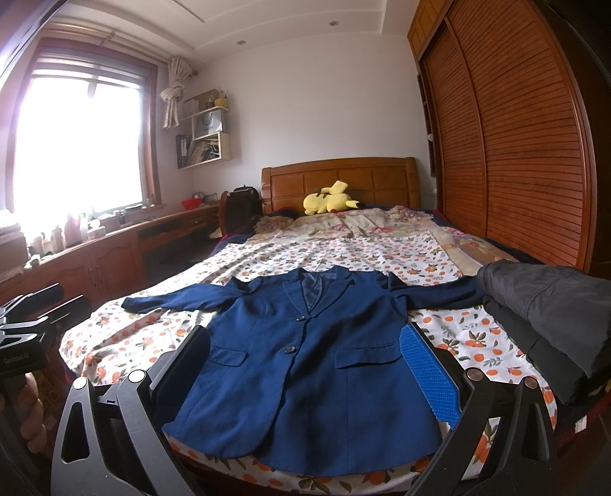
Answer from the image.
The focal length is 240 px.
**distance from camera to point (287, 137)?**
It's about 7 feet away.

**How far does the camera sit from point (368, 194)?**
It's 7 feet away.

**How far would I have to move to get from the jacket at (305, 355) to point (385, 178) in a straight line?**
Best guess: 6 feet.

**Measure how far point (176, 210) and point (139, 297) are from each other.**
About 6 feet.

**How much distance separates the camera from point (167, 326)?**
That's 2 feet.

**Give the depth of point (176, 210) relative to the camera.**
Approximately 7 feet.

